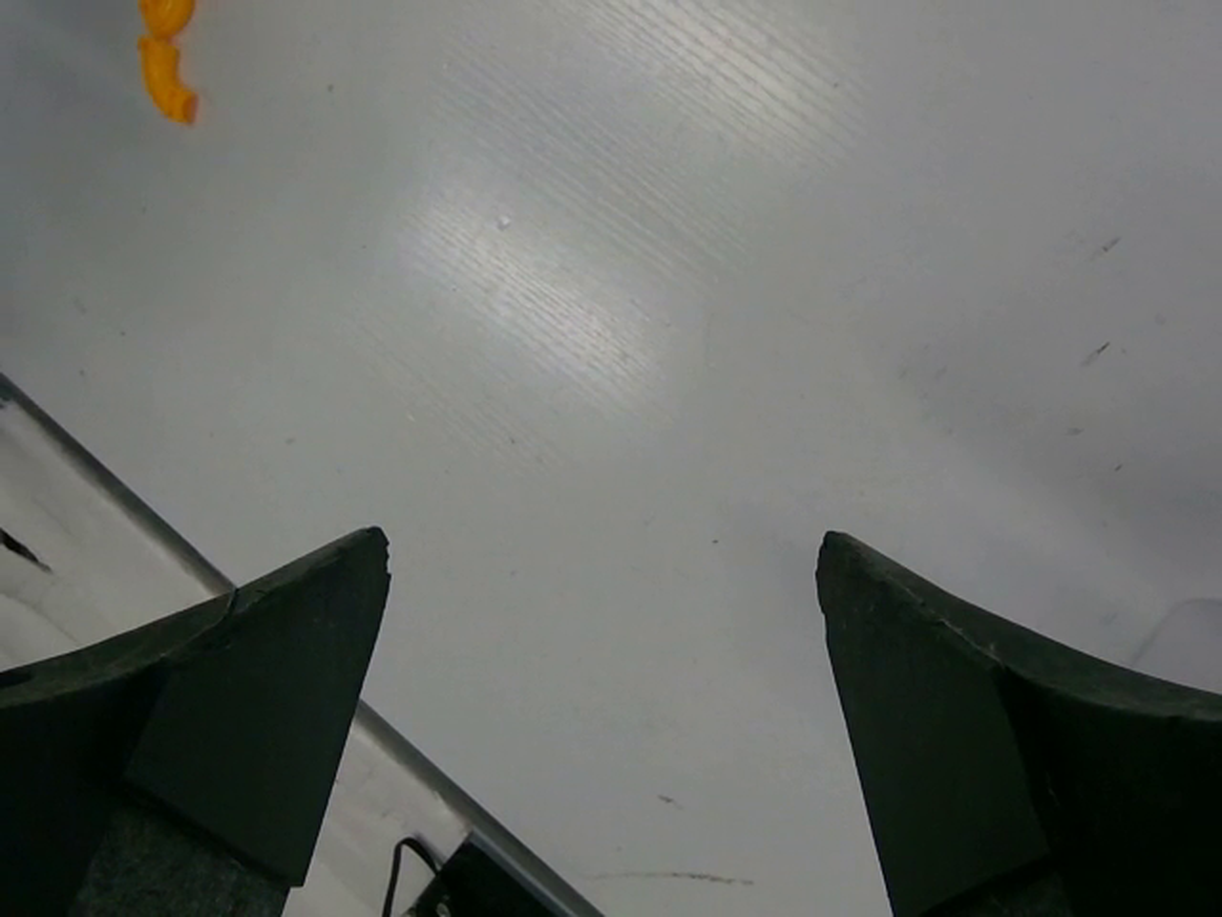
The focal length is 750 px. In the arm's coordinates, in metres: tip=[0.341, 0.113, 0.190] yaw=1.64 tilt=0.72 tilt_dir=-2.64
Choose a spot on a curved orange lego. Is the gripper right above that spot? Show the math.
Curved orange lego: pixel (176, 100)
Going straight down, the gripper lands at: (765, 405)
Offset right in the image ~ -0.299 m
Offset up in the image ~ 0.139 m
Image right, in the arm's axes = (cos(yaw), sin(yaw)) = (cos(1.64), sin(1.64)) = (-0.069, 0.998)
Image up, in the arm's axes = (-sin(yaw), cos(yaw)) = (-0.998, -0.069)
Move = offset right * image right + offset up * image up = -0.299 * (-0.069, 0.998) + 0.139 * (-0.998, -0.069) = (-0.118, -0.308) m
Goal = tip + move = (0.341, 0.113) + (-0.118, -0.308) = (0.223, -0.195) m
Length of the move = sqrt((-0.118)**2 + (-0.308)**2) = 0.330 m
Lined up (within 0.02 m)? 0.330 >= 0.02, so no
